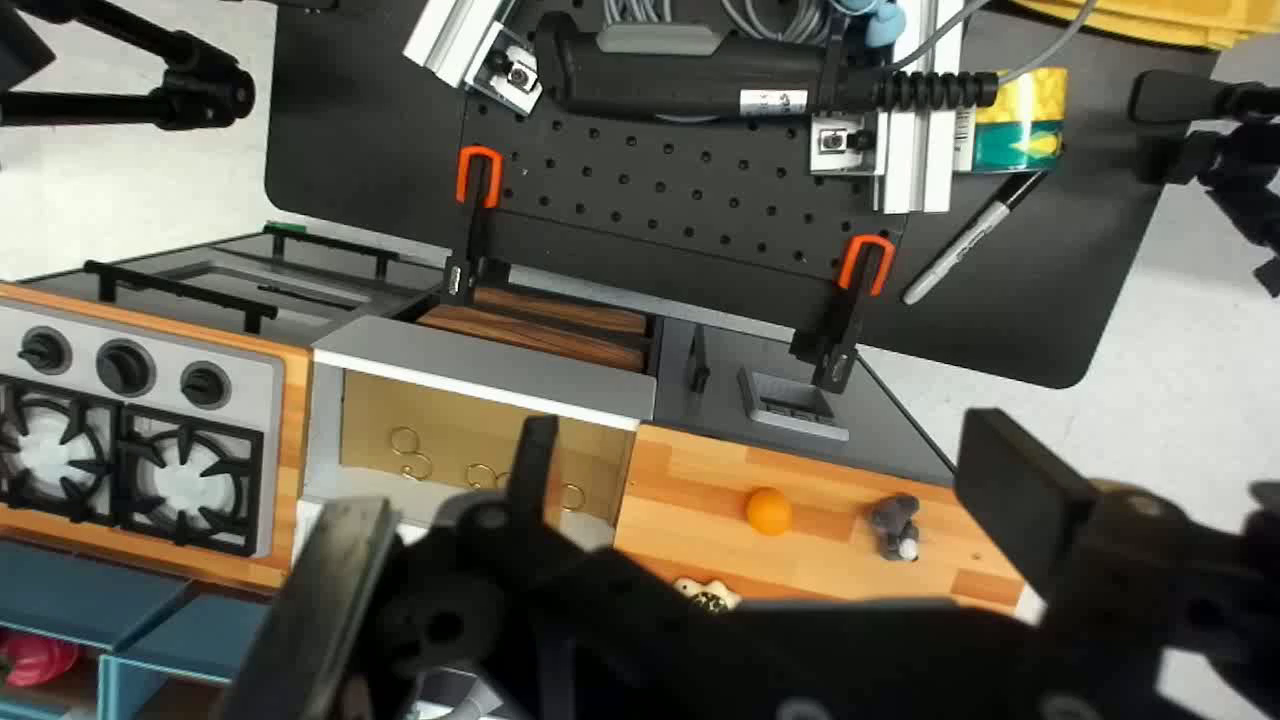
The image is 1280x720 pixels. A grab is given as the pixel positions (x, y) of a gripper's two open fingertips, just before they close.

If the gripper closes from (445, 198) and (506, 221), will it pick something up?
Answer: Yes

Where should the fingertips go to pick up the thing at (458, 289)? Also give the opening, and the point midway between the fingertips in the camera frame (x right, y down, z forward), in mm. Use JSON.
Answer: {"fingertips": [[447, 219], [499, 230]], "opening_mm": 37, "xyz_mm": [-115, -95, 511]}

